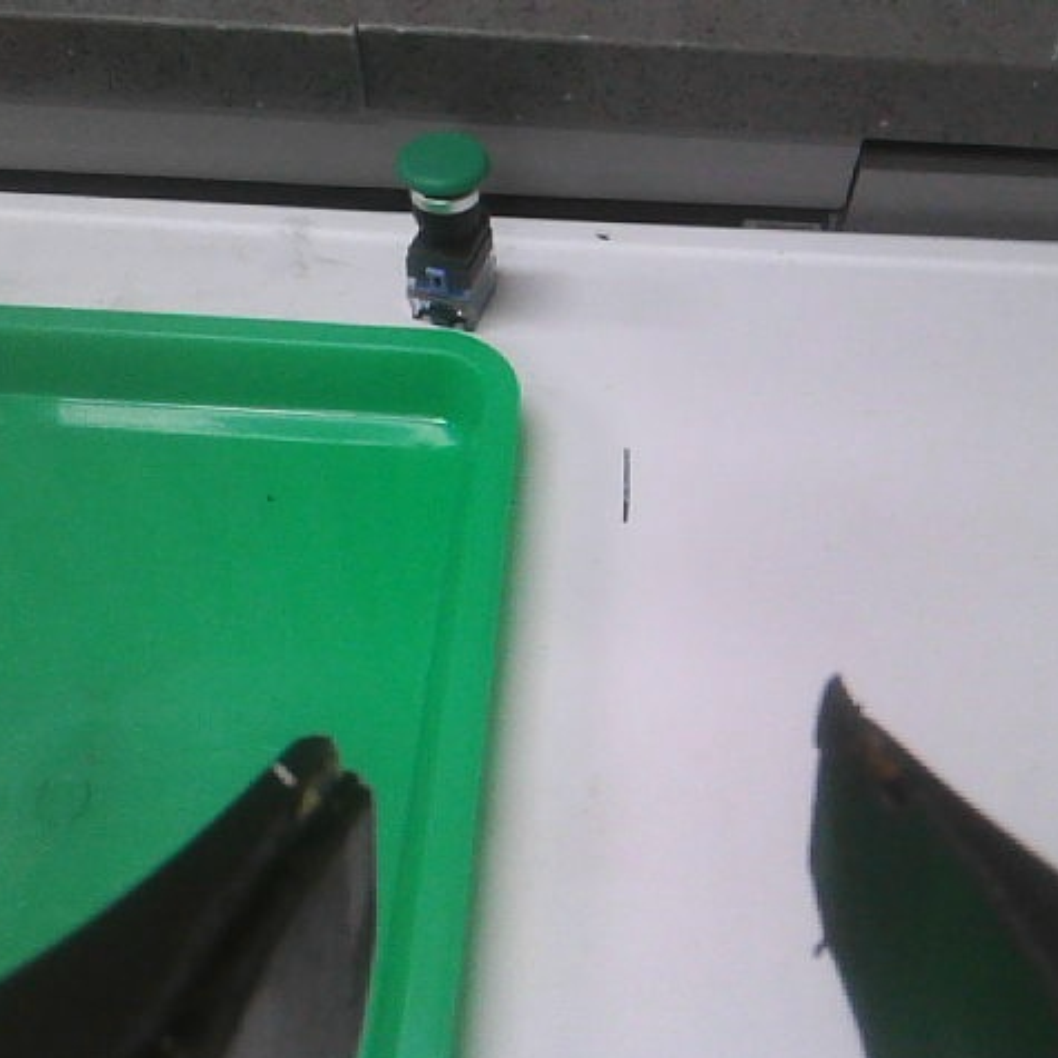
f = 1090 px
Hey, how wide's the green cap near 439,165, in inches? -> about 1.4 in
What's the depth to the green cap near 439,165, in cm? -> about 43.8 cm
